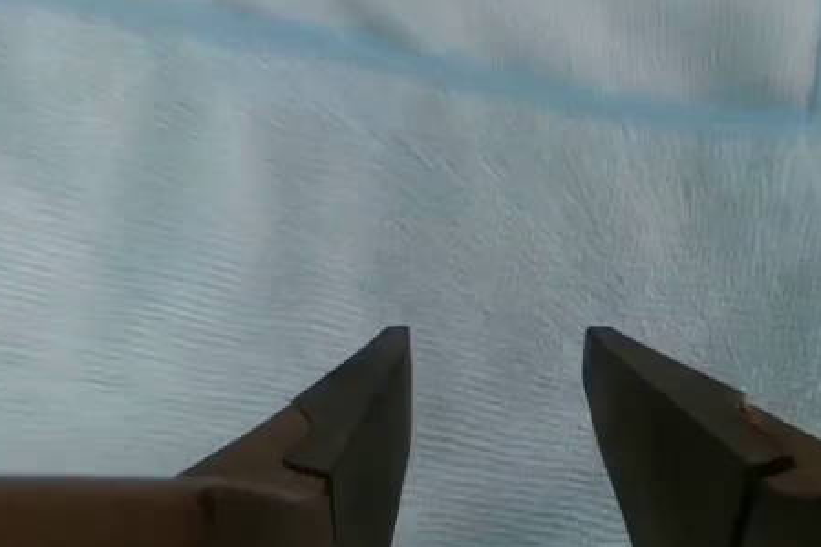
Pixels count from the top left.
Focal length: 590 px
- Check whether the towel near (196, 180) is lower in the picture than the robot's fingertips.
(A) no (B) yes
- A
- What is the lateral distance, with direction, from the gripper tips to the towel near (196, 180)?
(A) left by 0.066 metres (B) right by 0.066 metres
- A
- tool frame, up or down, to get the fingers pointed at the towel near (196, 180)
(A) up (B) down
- A
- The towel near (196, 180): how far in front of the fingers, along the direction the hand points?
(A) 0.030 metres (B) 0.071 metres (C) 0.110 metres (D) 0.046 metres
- A
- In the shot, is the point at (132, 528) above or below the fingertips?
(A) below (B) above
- A
